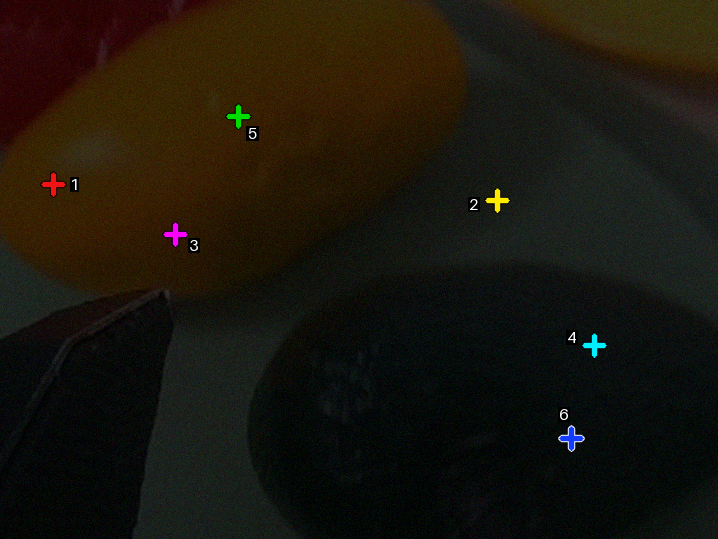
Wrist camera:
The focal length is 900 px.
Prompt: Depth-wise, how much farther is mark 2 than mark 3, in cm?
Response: 4.0cm

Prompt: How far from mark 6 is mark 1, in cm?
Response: 11.4cm

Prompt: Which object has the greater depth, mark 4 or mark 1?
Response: mark 1

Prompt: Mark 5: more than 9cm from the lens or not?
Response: yes

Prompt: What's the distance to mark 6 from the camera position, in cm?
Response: 13.5cm

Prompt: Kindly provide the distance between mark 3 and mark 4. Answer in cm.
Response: 8.7cm

